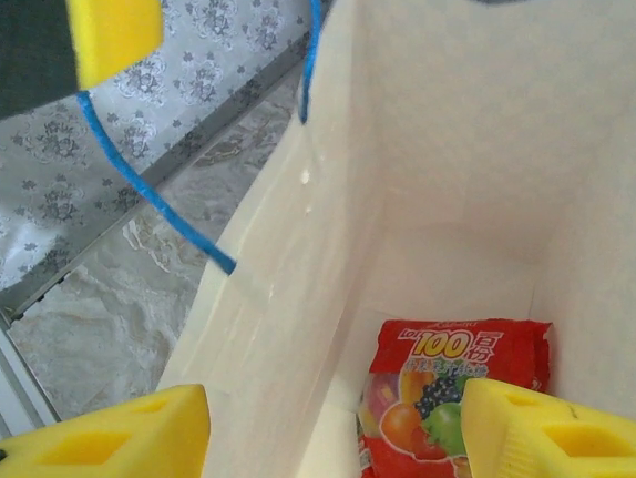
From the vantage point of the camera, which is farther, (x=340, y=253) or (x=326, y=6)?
(x=326, y=6)

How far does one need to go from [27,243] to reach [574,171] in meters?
0.572

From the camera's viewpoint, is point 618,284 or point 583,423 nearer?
point 583,423

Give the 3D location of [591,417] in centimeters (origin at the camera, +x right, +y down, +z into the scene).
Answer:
(4.5, 3.0, 7.0)

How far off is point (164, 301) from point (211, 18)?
337 mm

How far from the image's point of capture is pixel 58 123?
0.465 metres

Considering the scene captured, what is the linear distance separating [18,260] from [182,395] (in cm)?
55.4

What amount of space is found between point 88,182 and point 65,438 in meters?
0.528

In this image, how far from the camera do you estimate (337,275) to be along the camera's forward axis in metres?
0.360

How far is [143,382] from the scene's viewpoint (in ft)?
1.417

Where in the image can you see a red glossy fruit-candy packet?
(462, 383)

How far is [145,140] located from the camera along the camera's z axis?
55.4cm

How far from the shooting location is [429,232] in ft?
1.452

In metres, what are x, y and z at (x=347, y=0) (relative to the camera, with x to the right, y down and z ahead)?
(0.016, -0.129, 0.232)

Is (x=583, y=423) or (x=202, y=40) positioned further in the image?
(x=202, y=40)

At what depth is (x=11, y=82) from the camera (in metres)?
0.109

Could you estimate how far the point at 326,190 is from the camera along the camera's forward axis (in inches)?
11.48

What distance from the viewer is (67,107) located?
0.462 m
